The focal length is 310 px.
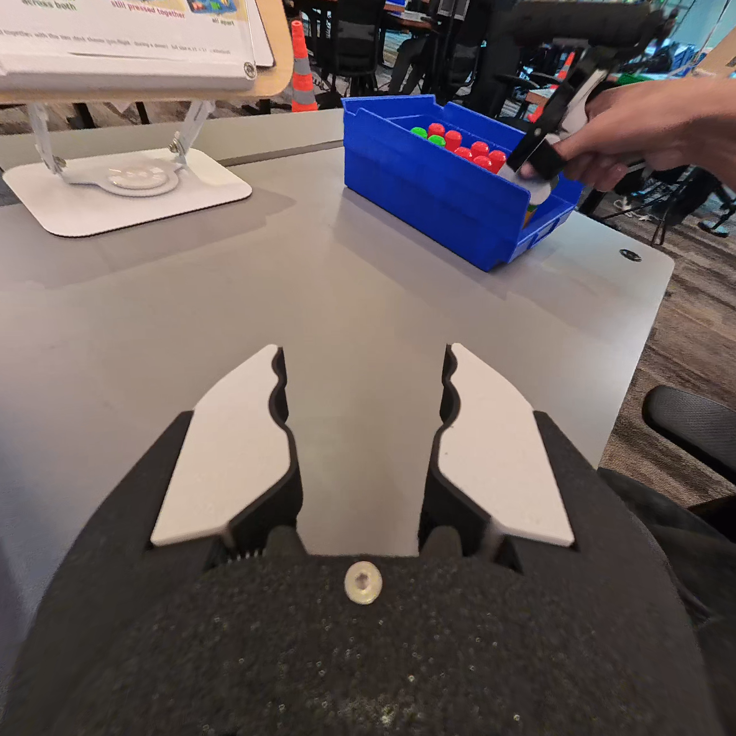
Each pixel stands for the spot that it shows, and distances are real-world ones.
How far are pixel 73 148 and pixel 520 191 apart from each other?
56.5cm

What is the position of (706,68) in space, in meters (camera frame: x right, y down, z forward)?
(1.754, -1.549, 1.599)

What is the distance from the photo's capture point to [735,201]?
3.07 meters

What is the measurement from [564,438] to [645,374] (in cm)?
182.6

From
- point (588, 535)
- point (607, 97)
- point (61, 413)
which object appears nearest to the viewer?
point (588, 535)

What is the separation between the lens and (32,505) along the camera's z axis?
0.556ft

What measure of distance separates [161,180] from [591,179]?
1.617 feet

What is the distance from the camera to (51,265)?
0.28 m

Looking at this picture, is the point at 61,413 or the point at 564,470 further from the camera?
the point at 61,413

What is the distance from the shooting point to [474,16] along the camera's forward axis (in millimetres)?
2528

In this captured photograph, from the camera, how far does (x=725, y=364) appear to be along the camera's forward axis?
157.8cm

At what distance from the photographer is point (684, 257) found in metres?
2.31

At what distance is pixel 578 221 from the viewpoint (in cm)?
55.0

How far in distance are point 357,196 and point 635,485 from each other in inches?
20.61

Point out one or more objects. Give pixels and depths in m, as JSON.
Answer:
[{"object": "grey table", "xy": [278, 278], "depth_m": 0.320}]

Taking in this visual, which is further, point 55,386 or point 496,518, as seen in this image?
point 55,386

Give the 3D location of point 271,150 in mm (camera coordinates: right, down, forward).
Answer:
(-161, -363, 516)

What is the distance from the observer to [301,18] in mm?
2337
